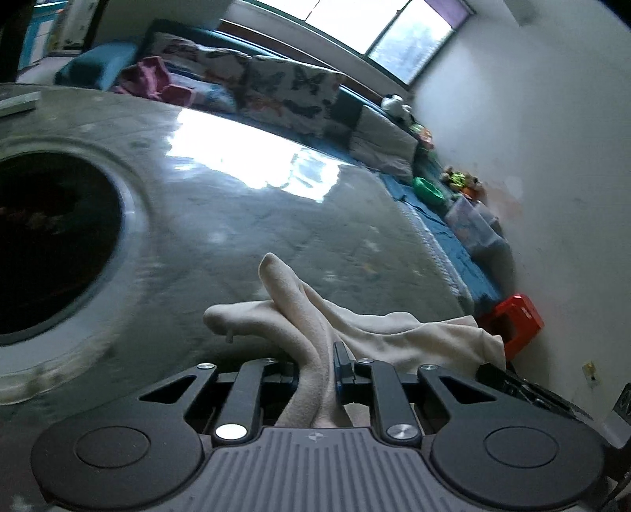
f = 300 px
Input: How far is the surface at x=558, y=184 from where the picture was taken, in cm?
Output: 137.8 cm.
Input: How far is the surface at x=325, y=249 from the surface at x=468, y=71, in cm?
Output: 275.5 cm.
Input: How far does the surface at x=325, y=249 lie from the point of view of this shot, in cm?
Output: 34.3 cm.
Input: Is the distance from the camera to the surface at x=411, y=199 smaller than the distance from the camera to the surface at x=262, y=173?
Output: No.
Input: Tell which is farther away: the surface at x=200, y=297 or the surface at x=468, y=71.
Output: The surface at x=468, y=71.
Input: Depth reading at the surface at x=154, y=206, in cm?
Output: 24.1 cm.
